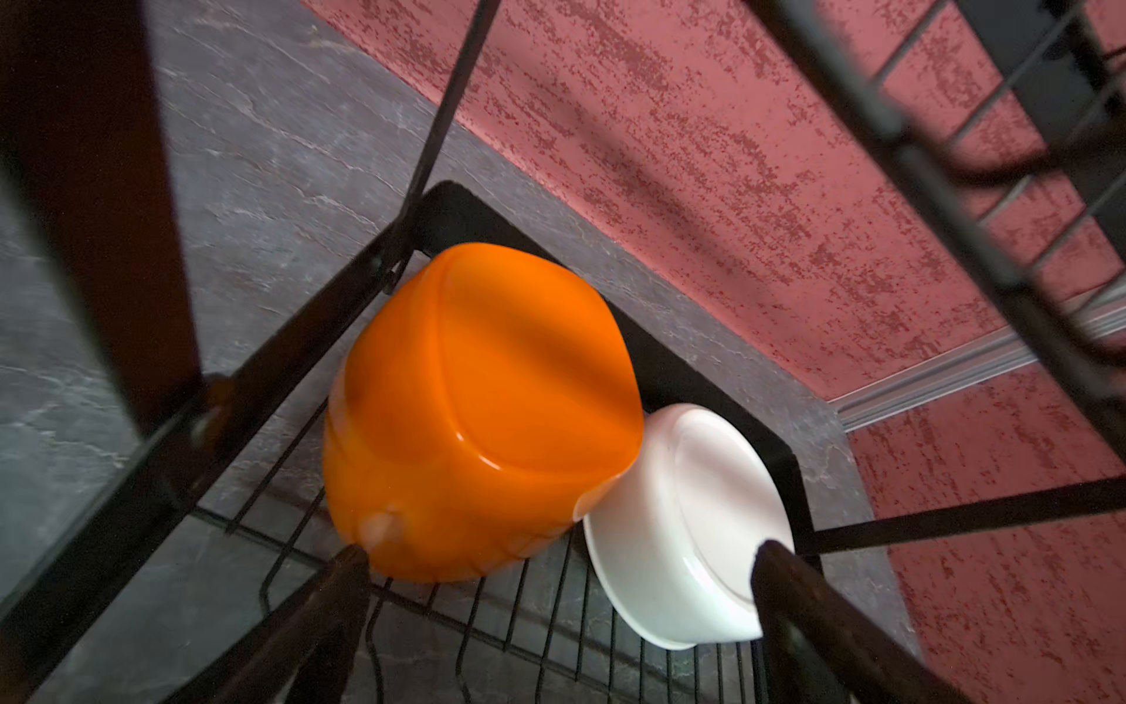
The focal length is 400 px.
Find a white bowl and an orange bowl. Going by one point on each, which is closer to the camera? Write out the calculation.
White bowl: at (678, 529), depth ≈ 16.3 cm
Orange bowl: at (487, 421), depth ≈ 10.7 cm
Depths: 10.7 < 16.3
Answer: orange bowl
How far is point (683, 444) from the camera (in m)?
0.192
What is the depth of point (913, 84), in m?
0.310
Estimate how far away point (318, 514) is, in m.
0.160
